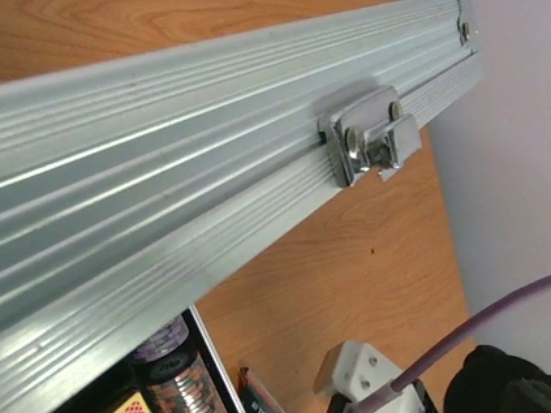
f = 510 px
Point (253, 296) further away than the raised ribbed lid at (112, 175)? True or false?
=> True
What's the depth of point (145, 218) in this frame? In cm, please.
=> About 7.6 centimeters
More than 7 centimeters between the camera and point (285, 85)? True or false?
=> True
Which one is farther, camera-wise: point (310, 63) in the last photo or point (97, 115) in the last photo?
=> Point (310, 63) in the last photo
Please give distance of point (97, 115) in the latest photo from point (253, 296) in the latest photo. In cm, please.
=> About 35.9 centimeters
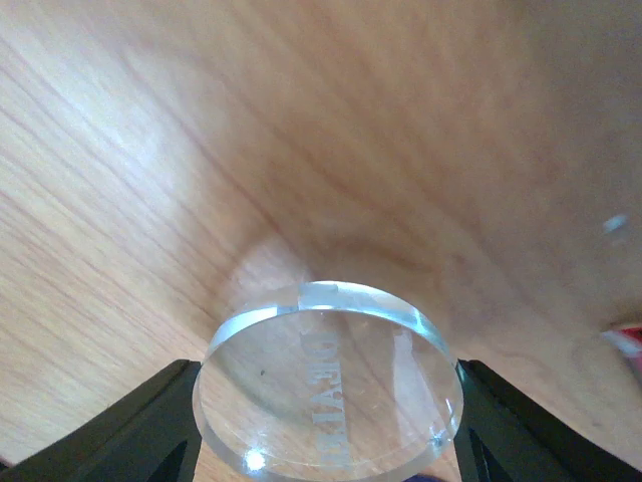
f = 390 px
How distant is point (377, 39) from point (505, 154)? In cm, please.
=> About 3.7 centimeters
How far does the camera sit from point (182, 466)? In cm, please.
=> About 8.4 centimeters
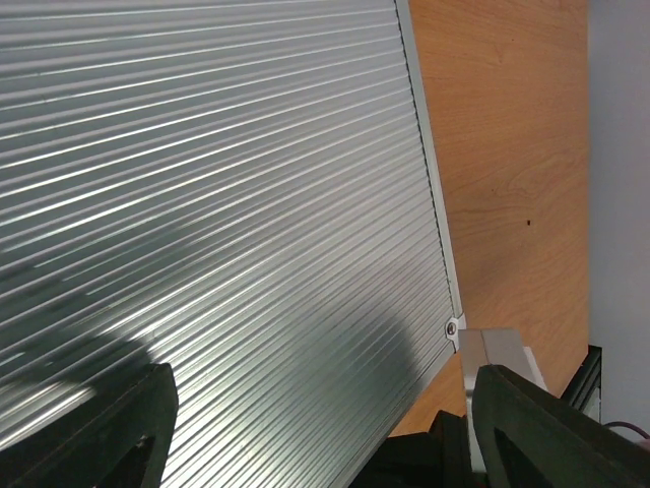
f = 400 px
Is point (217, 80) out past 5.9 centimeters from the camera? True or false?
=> True
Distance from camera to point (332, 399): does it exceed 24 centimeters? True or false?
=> False
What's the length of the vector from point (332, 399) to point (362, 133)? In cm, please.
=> About 10.2 centimeters
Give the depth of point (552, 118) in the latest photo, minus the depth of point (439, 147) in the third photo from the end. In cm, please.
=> -38.3 centimeters
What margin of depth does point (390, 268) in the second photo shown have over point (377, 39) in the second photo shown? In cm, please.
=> About 2.2 centimeters
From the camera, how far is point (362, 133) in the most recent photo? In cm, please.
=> About 15.5 centimeters
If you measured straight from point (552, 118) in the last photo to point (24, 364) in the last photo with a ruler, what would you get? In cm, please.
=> About 53.3 centimeters
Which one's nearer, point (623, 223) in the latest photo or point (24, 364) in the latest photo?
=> Point (24, 364) in the latest photo
